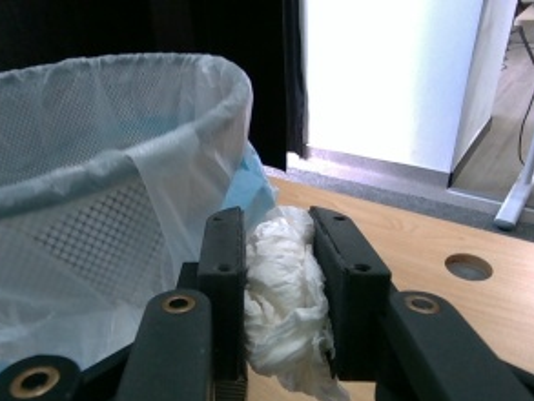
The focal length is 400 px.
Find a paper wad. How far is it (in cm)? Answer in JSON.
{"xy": [281, 292], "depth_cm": 8.5}
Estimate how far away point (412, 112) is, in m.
1.688
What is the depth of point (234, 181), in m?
0.195
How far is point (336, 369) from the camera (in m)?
0.081
